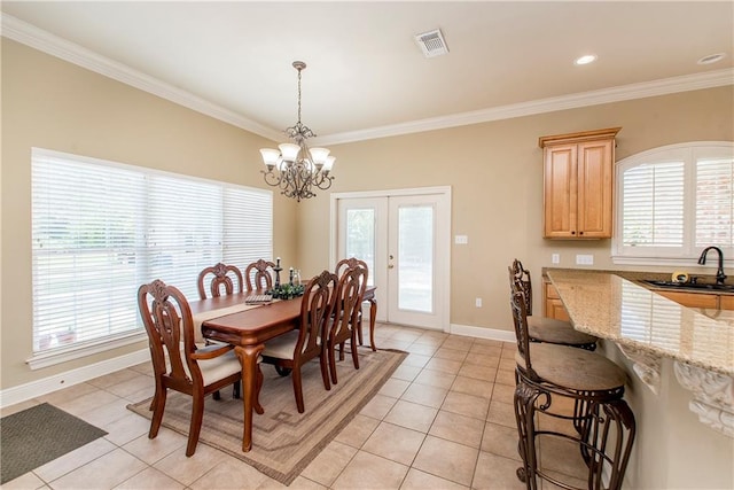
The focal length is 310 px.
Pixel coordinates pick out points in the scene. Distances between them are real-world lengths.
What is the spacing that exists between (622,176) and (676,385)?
329 centimetres

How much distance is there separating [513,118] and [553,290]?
2.22 m

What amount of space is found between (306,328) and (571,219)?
312 cm

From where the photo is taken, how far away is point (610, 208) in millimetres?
3305

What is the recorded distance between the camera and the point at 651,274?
338 cm

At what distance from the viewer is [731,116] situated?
3129 millimetres

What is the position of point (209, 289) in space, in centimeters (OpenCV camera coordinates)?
(-201, 57, 395)

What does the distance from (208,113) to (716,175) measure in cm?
575

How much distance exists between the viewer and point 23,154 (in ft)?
8.32

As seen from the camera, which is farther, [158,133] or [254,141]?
[254,141]

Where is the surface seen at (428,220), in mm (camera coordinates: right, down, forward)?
(905, -355, 4566)

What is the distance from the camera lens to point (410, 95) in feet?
12.1

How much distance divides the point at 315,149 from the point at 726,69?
414 centimetres

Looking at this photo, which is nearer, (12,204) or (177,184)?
(12,204)

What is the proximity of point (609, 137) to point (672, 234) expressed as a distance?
1240 mm

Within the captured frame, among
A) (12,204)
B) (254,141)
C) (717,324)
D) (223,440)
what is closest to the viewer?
(717,324)

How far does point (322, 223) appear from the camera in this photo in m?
5.37

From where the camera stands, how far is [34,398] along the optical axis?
2.57 m

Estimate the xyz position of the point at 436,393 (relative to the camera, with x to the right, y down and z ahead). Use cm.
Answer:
(61, 131, 273)

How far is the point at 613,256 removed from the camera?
3.54 metres

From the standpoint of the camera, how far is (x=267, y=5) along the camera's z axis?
7.40 ft

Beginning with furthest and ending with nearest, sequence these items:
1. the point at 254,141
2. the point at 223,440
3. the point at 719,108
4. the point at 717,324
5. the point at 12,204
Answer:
the point at 254,141 → the point at 719,108 → the point at 12,204 → the point at 223,440 → the point at 717,324

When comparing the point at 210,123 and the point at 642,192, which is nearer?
the point at 642,192
